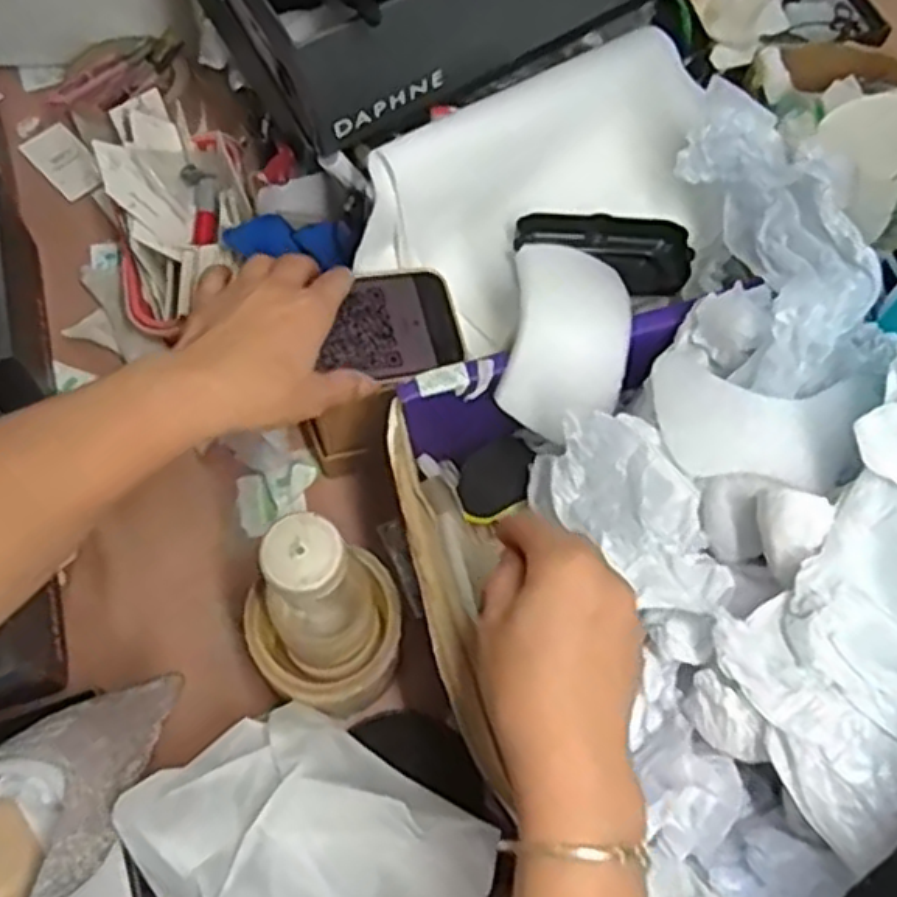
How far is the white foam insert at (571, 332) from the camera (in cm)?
50.8
